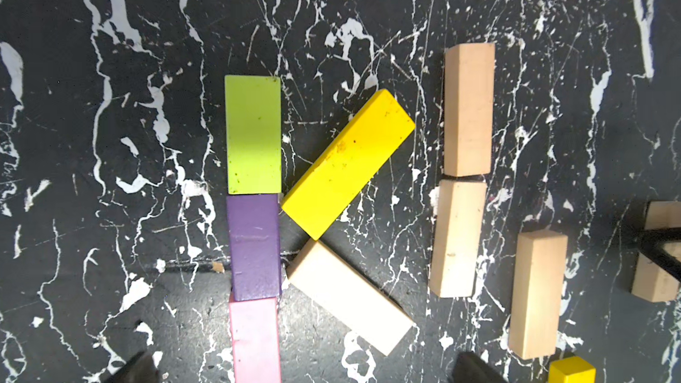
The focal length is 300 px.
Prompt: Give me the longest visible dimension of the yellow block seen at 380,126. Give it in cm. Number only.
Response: 8.9

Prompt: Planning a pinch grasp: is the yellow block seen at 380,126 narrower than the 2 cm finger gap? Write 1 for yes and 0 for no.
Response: 0

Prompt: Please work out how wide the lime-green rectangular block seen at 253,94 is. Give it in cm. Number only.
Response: 3.0

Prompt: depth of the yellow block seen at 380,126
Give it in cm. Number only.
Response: 18.0

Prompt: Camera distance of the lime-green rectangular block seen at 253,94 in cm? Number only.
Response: 16.5

